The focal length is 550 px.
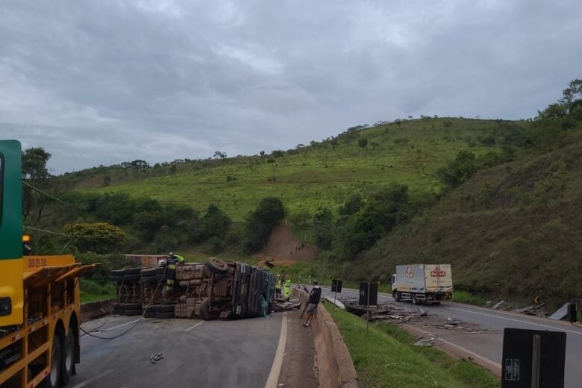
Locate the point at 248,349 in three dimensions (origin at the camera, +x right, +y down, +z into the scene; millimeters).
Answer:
(-1036, 3824, 13430)

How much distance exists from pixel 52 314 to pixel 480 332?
15.7 m

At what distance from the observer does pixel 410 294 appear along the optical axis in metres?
36.2

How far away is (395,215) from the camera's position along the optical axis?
63.2 m

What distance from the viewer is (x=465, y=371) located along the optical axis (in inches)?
492

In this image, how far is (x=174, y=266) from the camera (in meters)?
21.3

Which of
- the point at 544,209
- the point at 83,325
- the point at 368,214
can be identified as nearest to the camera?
the point at 83,325

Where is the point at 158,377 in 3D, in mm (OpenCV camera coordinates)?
(-2401, 3335, 9906)

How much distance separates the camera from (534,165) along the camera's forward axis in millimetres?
48594

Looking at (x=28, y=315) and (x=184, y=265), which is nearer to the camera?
(x=28, y=315)

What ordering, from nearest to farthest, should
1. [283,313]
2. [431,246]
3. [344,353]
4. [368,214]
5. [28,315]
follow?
[28,315]
[344,353]
[283,313]
[431,246]
[368,214]

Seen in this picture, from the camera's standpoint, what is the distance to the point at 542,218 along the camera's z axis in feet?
122

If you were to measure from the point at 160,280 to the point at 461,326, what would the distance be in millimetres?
11989

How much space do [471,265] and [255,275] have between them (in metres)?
23.0

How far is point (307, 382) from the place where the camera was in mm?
9680

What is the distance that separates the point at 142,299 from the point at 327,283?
4273cm

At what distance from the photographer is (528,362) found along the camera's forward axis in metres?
4.55

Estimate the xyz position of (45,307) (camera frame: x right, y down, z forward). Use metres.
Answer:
(-3.67, 1.70, 8.15)

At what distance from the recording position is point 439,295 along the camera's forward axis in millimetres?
34531

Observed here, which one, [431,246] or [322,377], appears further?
[431,246]

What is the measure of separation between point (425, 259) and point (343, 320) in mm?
30672

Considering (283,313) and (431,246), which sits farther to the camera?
(431,246)

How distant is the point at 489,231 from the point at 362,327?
2813 centimetres
